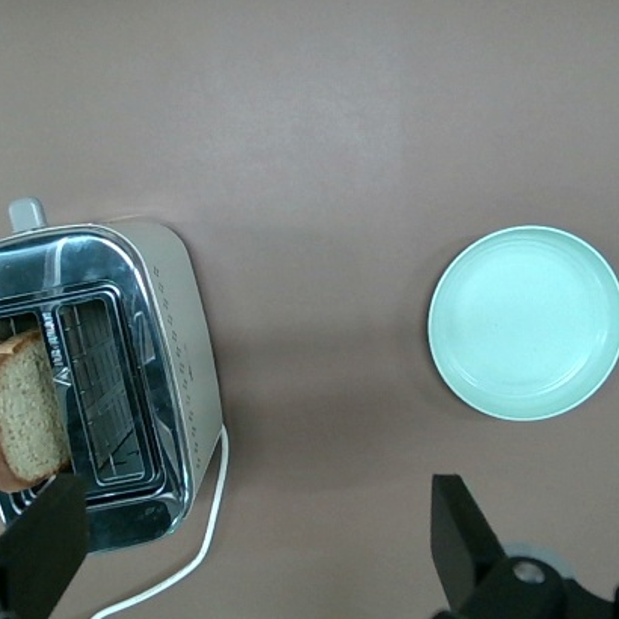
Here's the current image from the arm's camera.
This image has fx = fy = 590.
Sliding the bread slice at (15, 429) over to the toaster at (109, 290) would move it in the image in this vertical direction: up.
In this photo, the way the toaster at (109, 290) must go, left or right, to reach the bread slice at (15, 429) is left.
